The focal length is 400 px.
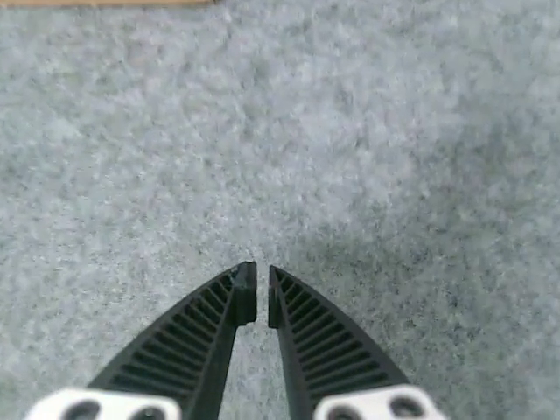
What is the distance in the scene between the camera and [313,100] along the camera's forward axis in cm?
19.2

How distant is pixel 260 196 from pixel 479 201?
9.6 cm

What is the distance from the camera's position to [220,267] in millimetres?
171

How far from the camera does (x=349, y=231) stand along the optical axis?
0.173 m

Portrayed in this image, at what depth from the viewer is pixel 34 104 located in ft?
0.648

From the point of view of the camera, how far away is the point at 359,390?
8.1 cm

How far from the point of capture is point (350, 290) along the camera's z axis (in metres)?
0.165

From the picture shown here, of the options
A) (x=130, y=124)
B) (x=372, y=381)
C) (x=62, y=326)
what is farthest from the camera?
(x=130, y=124)

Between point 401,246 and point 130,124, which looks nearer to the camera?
point 401,246

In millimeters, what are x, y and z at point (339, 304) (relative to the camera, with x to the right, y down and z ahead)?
(26, 41, 164)

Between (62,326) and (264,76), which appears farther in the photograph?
(264,76)

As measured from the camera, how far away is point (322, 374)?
3.41 inches

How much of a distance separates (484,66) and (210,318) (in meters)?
0.176

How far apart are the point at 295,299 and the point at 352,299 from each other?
0.192 ft

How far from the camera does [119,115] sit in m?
0.194

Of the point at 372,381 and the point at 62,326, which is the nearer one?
the point at 372,381

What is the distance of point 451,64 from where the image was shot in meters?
0.194

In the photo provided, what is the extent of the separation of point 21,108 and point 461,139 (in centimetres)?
21.2

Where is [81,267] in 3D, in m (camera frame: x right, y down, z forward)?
(-0.085, 0.027, 0.174)

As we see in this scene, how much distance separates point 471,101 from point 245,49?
0.112 metres

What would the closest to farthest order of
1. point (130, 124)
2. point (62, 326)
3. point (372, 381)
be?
point (372, 381) < point (62, 326) < point (130, 124)

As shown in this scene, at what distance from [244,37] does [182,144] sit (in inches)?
2.60

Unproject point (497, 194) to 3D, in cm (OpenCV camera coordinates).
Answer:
(9.6, -0.4, 17.4)
